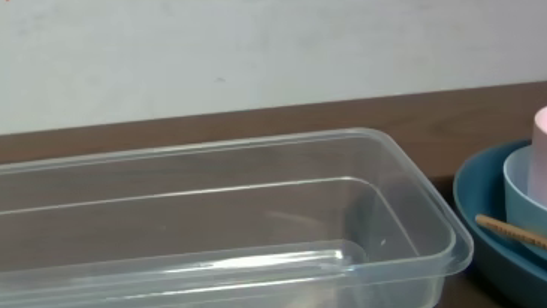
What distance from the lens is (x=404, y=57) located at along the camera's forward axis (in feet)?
2.029

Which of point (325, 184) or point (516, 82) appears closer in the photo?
point (325, 184)

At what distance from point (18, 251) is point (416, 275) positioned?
0.263 m

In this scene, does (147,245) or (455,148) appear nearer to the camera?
(147,245)

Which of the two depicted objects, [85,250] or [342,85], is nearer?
[85,250]

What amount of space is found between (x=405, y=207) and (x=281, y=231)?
0.101m

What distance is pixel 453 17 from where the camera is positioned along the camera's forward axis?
606mm

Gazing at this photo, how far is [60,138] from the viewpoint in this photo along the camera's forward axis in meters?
0.564

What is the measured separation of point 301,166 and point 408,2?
0.351 meters

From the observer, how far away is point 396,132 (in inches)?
21.49

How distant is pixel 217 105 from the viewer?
60.7cm

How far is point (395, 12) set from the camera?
1.943ft

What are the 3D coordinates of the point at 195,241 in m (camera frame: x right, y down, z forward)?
(-0.056, 0.062, 0.339)

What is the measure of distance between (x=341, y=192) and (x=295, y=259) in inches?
2.33

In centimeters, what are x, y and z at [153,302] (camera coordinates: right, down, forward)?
(-5.0, 6.2, 19.3)

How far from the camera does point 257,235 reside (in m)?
0.344

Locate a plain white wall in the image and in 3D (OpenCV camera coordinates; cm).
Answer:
[171,11], at (-11.7, -16.0, 54.9)

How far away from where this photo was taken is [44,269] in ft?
1.078
